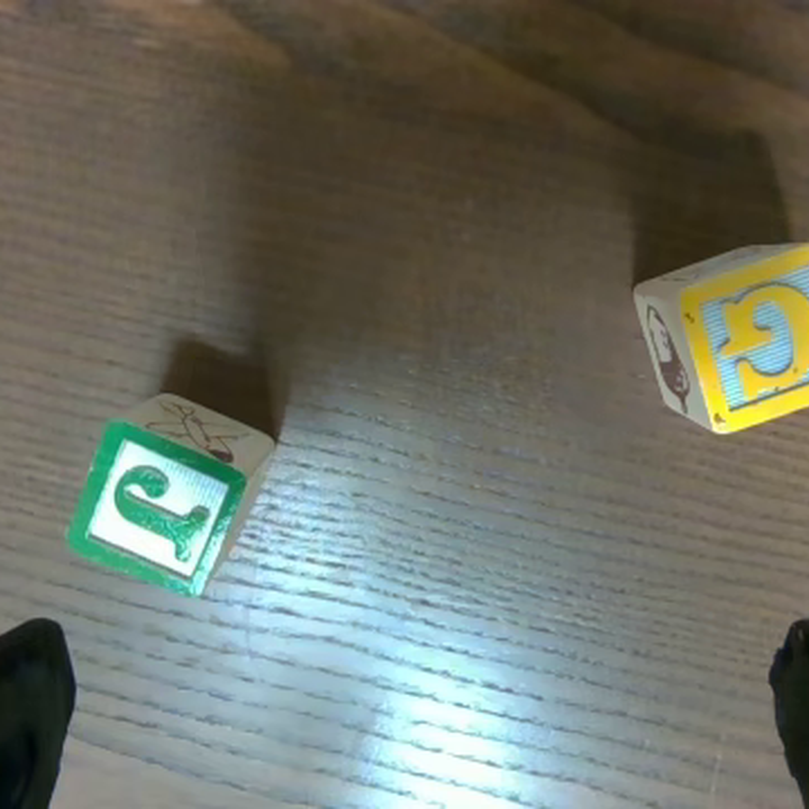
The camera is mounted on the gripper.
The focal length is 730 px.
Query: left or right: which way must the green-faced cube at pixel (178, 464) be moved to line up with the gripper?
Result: right
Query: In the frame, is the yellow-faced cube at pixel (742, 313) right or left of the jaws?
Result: right
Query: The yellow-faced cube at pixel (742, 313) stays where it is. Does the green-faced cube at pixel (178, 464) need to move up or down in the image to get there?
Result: up
